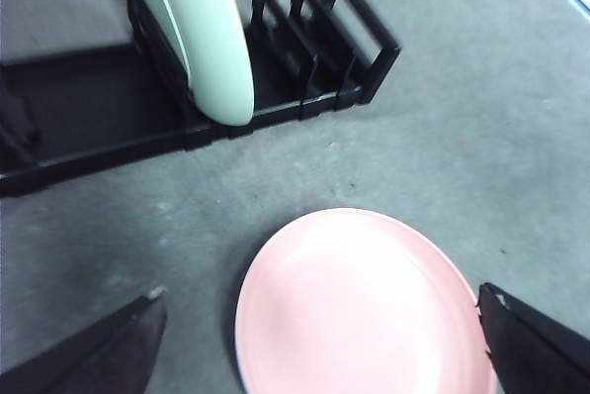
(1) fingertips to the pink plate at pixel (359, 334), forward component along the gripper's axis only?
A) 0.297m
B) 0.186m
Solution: B) 0.186m
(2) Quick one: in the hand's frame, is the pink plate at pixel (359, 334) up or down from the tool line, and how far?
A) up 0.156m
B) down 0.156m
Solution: B) down 0.156m
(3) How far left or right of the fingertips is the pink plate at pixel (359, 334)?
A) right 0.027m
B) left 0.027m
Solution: A) right 0.027m
